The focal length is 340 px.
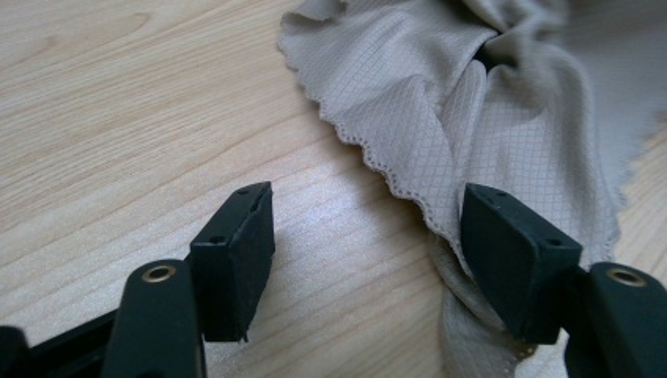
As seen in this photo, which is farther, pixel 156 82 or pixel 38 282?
pixel 156 82

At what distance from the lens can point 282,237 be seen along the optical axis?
0.361 feet

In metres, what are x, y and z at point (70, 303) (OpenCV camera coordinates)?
(-0.076, 0.033, 0.098)

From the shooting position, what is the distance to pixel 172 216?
11.3 centimetres

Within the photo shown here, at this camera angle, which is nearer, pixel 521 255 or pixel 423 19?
pixel 521 255

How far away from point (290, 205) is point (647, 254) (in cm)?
11.5

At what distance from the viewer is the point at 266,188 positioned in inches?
3.55

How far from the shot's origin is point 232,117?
0.135m

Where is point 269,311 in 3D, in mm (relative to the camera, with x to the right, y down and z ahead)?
(-18, 35, 98)

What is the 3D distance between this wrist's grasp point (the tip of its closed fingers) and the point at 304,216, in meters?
0.019

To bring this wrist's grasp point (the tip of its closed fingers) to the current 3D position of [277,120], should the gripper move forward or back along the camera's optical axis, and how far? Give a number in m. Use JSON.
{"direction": "forward", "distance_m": 0.021}

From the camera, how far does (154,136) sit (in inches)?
5.10

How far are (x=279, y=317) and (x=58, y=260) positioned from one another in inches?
2.80

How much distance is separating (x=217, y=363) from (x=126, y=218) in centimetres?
5.7

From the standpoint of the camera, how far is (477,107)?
112mm

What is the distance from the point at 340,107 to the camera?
125mm

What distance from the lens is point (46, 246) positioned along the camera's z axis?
0.106m

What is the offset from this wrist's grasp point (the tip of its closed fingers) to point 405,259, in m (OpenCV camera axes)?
(0.013, 0.014, -0.007)

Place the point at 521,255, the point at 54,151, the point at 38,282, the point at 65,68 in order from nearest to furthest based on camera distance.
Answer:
the point at 521,255 < the point at 38,282 < the point at 54,151 < the point at 65,68

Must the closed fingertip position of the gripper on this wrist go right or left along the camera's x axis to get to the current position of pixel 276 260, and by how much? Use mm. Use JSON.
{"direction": "left", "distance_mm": 28}

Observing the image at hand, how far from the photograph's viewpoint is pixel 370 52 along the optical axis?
136 millimetres

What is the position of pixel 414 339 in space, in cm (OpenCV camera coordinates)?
(2.2, 4.2, 9.5)

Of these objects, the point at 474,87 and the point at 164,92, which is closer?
the point at 474,87

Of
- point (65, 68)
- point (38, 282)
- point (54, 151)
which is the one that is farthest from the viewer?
point (65, 68)

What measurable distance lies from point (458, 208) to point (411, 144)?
0.072 feet

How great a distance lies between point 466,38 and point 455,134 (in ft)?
0.197

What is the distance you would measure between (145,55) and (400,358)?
16.0 cm
